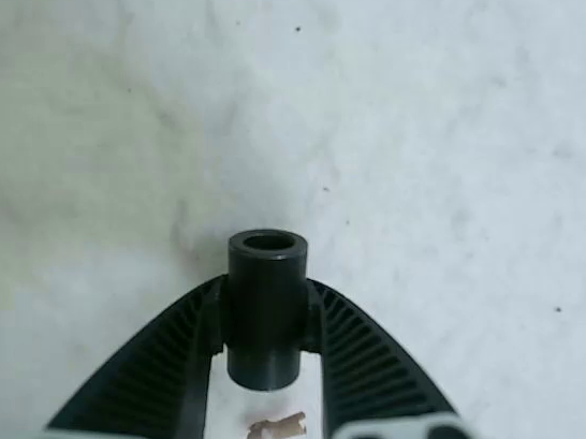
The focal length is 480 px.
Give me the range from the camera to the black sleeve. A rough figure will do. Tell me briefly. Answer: About 4 in from the camera.
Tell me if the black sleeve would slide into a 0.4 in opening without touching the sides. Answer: No
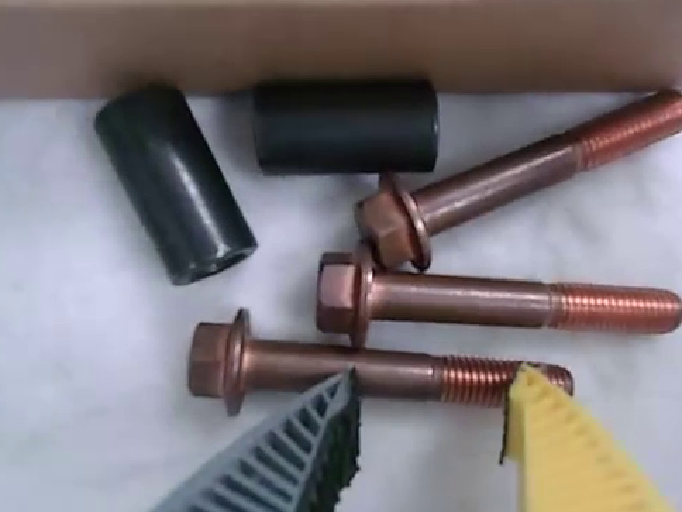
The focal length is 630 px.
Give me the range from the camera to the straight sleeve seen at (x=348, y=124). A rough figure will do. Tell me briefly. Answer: About 6 in from the camera.
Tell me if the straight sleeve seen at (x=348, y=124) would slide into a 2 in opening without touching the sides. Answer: Yes
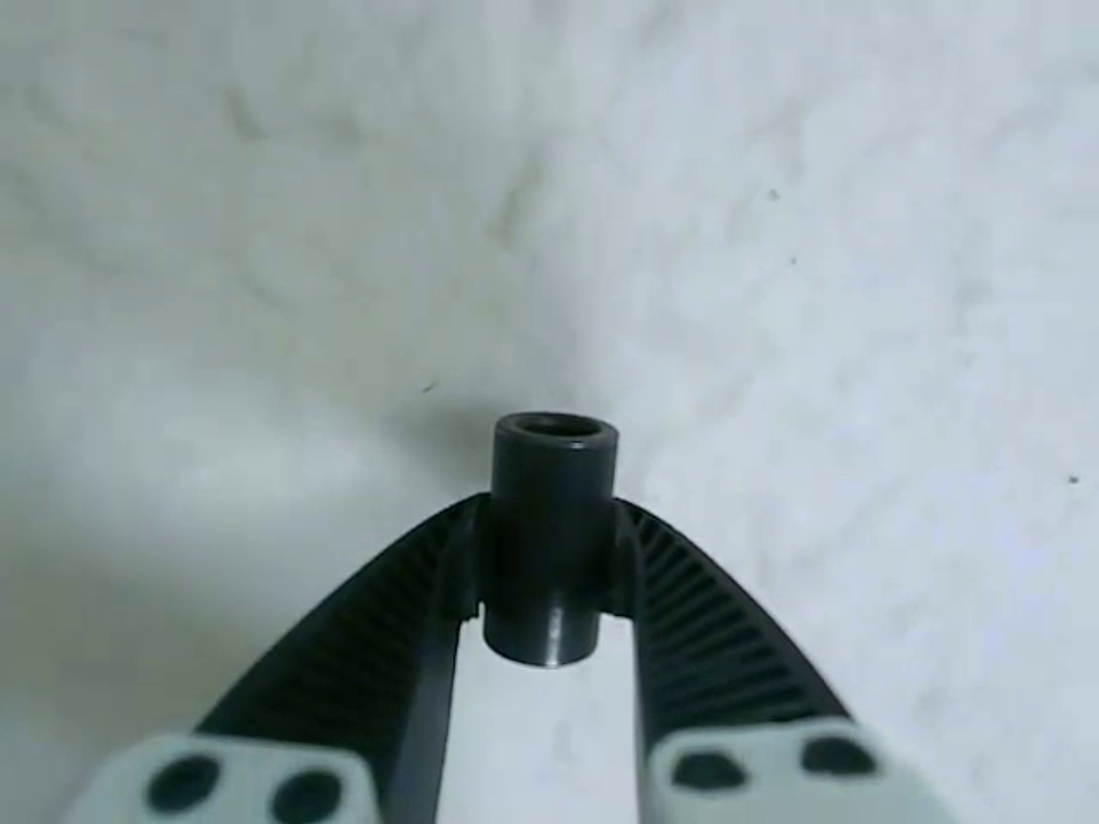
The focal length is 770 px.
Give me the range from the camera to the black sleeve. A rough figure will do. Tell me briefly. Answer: About 5 in from the camera.
